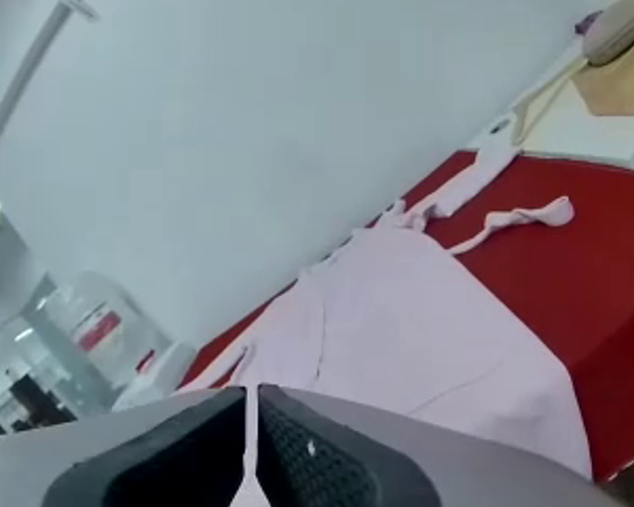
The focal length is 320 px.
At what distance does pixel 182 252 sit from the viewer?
1.084 metres

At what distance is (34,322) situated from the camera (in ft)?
10.888

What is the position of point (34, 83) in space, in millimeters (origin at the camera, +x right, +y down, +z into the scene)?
(-1115, -697, 865)

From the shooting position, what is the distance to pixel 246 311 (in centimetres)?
114.8

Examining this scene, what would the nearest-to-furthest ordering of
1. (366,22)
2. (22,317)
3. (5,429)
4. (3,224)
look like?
(366,22) < (5,429) < (3,224) < (22,317)

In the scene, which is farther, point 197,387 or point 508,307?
point 197,387

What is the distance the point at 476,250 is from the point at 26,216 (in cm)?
165.6

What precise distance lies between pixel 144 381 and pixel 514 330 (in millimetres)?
1090

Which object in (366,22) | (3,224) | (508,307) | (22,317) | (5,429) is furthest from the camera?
(22,317)

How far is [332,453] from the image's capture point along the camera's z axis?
72 millimetres

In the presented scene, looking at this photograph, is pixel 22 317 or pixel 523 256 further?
pixel 22 317

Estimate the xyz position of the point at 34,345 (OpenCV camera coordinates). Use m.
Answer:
(-3.803, 1.377, 3.260)

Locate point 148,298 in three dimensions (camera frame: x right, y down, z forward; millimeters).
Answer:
(-665, 193, 1156)

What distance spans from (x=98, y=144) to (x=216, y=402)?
1238 mm

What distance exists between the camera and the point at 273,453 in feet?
0.302

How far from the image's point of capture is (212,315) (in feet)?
3.815

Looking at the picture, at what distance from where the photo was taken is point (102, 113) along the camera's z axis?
3.008 ft

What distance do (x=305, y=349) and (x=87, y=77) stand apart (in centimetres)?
118.9

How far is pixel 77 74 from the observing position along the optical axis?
2.837 feet

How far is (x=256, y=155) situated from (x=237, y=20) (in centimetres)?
44.2

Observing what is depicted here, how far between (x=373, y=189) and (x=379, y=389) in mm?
700

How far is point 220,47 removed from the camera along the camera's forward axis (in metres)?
0.854
